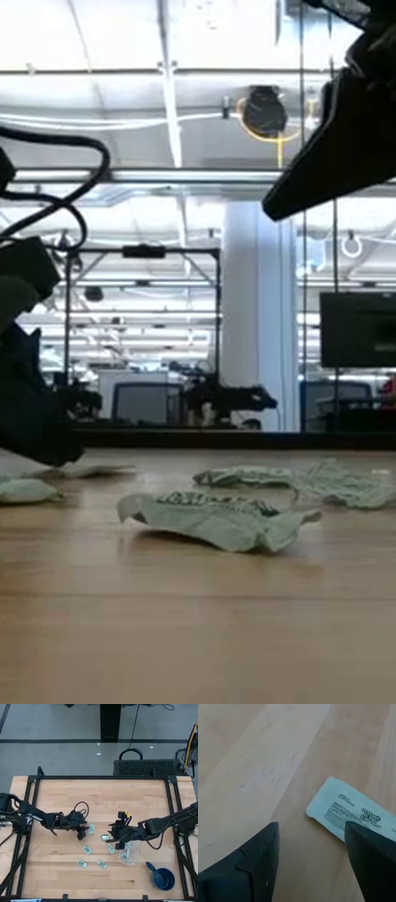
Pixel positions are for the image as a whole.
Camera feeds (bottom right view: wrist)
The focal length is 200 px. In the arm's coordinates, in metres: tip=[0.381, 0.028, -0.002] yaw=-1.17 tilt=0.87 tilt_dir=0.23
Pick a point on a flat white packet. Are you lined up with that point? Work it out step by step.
Flat white packet: pixel (361, 813)
Spot straight below the gripper: (308, 830)
Offset right in the image ≈ 0.033 m
Offset up in the image ≈ 0.011 m
Image right, in the arm's axes = (cos(yaw), sin(yaw)) = (cos(-1.17), sin(-1.17)) = (0.390, -0.921)
Image up, in the arm's axes = (-sin(yaw), cos(yaw)) = (0.921, 0.390)
Move = offset right · image right + offset up · image up = 0.033 · (0.390, -0.921) + 0.011 · (0.921, 0.390) = (0.023, -0.026) m
Target = tip + move = (0.381, 0.028) + (0.023, -0.026) = (0.404, 0.002) m
Length of the move = √(0.023² + (-0.026)²) = 0.035 m
Lined up (within 0.02 m)? 0.035 ≥ 0.02, so no
